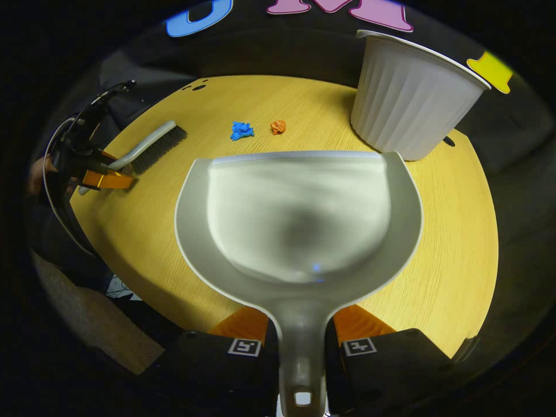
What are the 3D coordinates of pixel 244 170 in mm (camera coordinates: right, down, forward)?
(-35, -43, 181)

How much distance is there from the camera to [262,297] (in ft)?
0.39

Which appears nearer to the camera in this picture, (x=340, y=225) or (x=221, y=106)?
(x=340, y=225)

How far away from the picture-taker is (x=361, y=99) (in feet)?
0.75

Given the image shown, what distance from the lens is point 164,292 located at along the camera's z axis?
19.3 centimetres

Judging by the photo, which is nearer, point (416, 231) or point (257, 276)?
point (416, 231)

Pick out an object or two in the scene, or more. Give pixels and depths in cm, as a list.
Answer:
- grey dustpan (299, 214): 16.6 cm

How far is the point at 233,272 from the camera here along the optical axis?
145mm

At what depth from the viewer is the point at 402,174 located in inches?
5.49

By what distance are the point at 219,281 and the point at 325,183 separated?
0.434 ft

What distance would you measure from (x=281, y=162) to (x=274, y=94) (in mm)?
385

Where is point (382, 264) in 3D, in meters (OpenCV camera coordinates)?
(0.080, 0.050, 0.121)

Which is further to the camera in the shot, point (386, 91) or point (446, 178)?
point (446, 178)

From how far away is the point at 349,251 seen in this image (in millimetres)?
148

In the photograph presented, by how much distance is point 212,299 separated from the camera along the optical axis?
18.8cm

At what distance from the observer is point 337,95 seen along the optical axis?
398 millimetres

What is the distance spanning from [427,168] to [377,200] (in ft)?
0.73

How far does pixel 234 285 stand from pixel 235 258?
35 millimetres
